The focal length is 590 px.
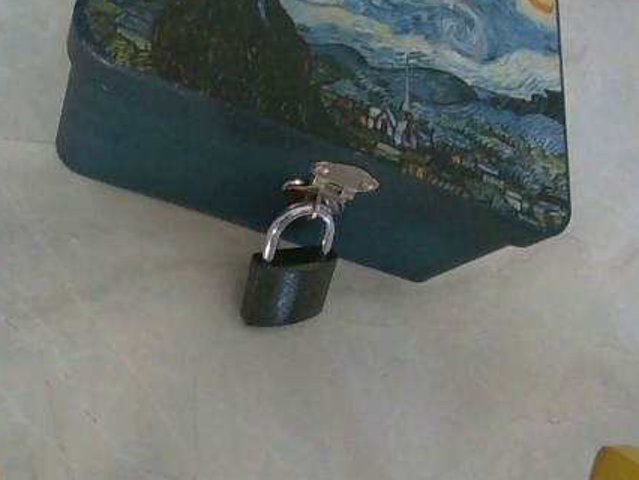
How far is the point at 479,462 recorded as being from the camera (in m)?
0.252

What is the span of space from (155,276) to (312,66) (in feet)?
0.304

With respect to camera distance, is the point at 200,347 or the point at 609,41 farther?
the point at 609,41

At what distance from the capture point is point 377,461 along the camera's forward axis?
22.9 cm

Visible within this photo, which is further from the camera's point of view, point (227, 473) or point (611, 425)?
point (611, 425)

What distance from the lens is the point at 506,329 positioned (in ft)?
0.933

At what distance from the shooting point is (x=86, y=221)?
0.204 m

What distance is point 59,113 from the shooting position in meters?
0.212

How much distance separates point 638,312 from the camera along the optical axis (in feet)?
1.108

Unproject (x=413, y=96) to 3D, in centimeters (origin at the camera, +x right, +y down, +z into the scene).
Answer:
(3.0, -4.6, 19.3)

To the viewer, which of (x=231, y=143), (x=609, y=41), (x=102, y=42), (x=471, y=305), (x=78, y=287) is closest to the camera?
(x=102, y=42)

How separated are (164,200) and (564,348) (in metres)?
0.210

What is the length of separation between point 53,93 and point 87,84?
0.217 feet

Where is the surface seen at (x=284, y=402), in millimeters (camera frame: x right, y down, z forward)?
(-13, 61, 218)

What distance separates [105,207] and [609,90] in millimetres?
340

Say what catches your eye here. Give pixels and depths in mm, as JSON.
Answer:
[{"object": "padlock", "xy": [288, 288], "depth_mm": 208}, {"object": "table", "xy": [41, 390], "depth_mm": 180}]

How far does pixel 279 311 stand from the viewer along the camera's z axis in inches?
8.34

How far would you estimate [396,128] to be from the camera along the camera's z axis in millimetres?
186
